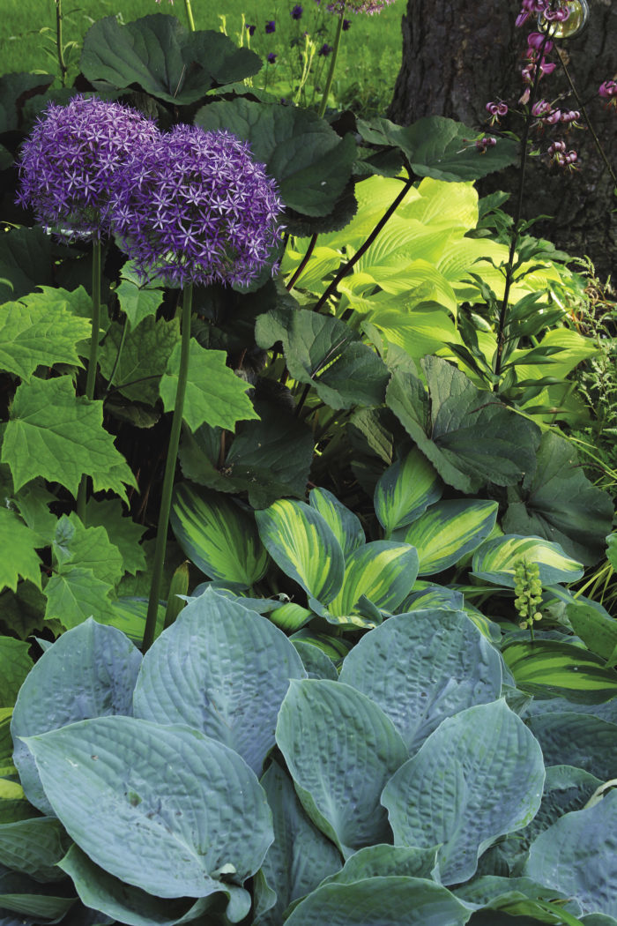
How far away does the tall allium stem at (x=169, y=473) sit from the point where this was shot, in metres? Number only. 1.136
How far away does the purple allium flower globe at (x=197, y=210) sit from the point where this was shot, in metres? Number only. 1.027
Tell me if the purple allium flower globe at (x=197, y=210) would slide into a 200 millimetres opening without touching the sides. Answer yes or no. Yes
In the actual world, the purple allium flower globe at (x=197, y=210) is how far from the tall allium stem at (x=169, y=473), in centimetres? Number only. 25.3
